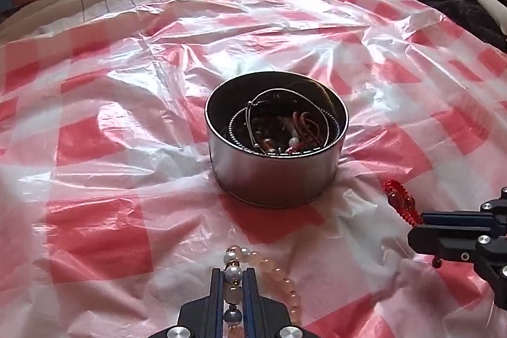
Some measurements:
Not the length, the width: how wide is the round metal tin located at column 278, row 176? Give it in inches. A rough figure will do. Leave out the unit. 4
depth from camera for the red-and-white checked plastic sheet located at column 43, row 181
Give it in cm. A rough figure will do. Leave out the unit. 16
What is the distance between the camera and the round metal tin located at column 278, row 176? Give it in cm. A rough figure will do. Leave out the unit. 17
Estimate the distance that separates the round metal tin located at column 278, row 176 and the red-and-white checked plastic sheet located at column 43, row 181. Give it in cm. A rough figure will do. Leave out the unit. 15
